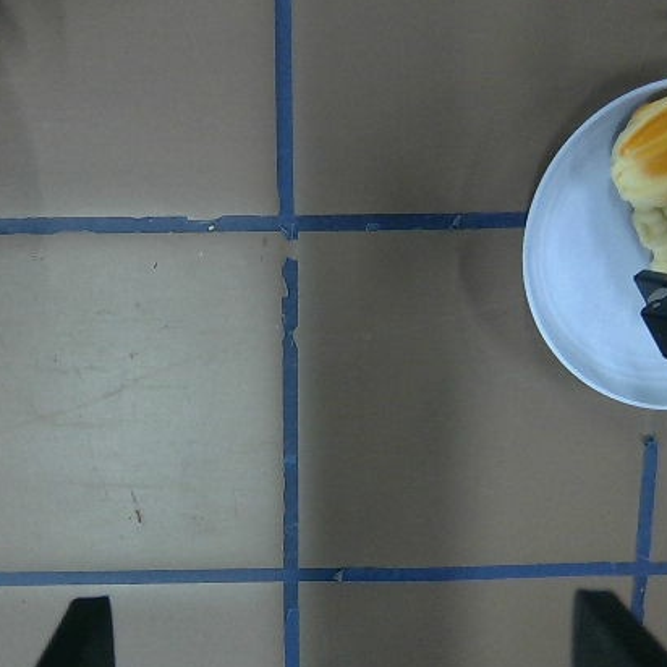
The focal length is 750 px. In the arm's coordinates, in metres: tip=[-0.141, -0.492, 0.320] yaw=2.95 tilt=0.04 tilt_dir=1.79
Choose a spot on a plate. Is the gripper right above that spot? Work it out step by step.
Plate: pixel (585, 254)
Where the gripper would land: (292, 356)
Gap right in the picture ~ 0.185 m
Gap up in the picture ~ 0.061 m
Picture right, in the arm's axes = (cos(yaw), sin(yaw)) = (cos(2.95), sin(2.95)) = (-0.982, 0.190)
Picture up, in the arm's axes = (-sin(yaw), cos(yaw)) = (-0.190, -0.982)
Move = gap right * picture right + gap up * picture up = 0.185 * (-0.982, 0.190) + 0.061 * (-0.190, -0.982) = (-0.193, -0.025) m
New position = tip + move = (-0.141, -0.492) + (-0.193, -0.025) = (-0.334, -0.517) m
Distance to move = sqrt((-0.193)**2 + (-0.025)**2) = 0.195 m
Lined up (within 0.02 m)? 0.195 >= 0.02, so no
